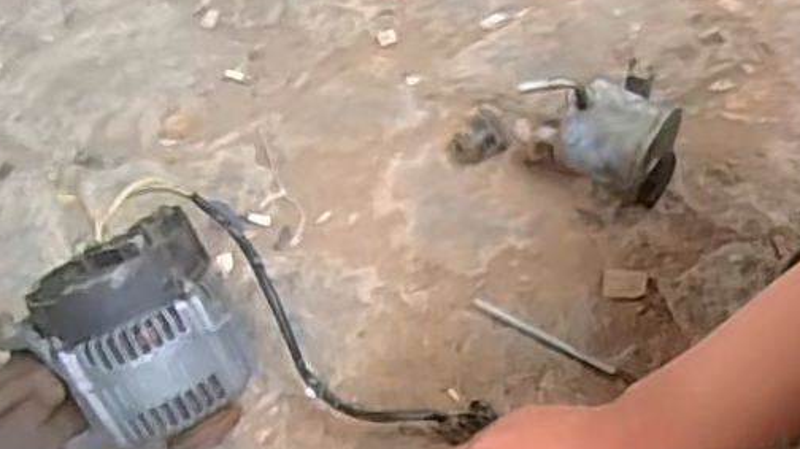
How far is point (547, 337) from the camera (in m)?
0.877
